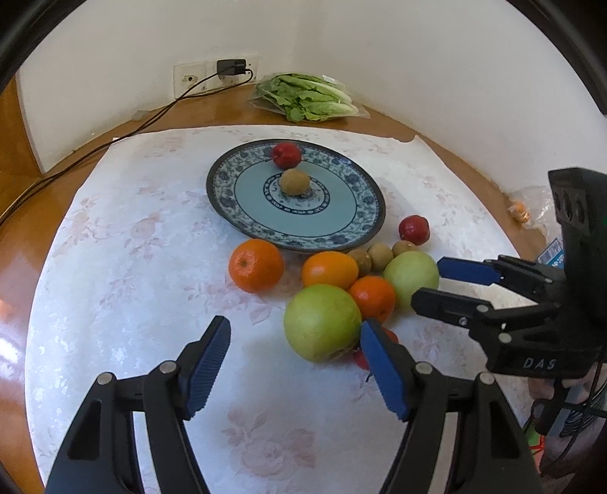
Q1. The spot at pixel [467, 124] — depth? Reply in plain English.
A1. The distance between the lens and the spot at pixel [467, 124] is 0.449 m.

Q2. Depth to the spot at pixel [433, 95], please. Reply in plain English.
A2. The camera is separated from the spot at pixel [433, 95] by 0.457 m.

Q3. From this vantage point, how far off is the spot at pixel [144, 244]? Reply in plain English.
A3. Judging by eye, the spot at pixel [144, 244] is 0.160 m from the camera.

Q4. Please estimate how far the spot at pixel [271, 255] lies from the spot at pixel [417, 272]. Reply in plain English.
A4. As the crow flies, the spot at pixel [271, 255] to the spot at pixel [417, 272] is 0.099 m.

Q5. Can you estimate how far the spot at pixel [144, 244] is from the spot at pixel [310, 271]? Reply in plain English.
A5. The spot at pixel [310, 271] and the spot at pixel [144, 244] sit about 0.137 m from each other.

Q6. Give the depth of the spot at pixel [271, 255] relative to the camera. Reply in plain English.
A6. In camera coordinates, the spot at pixel [271, 255] has a depth of 0.145 m.

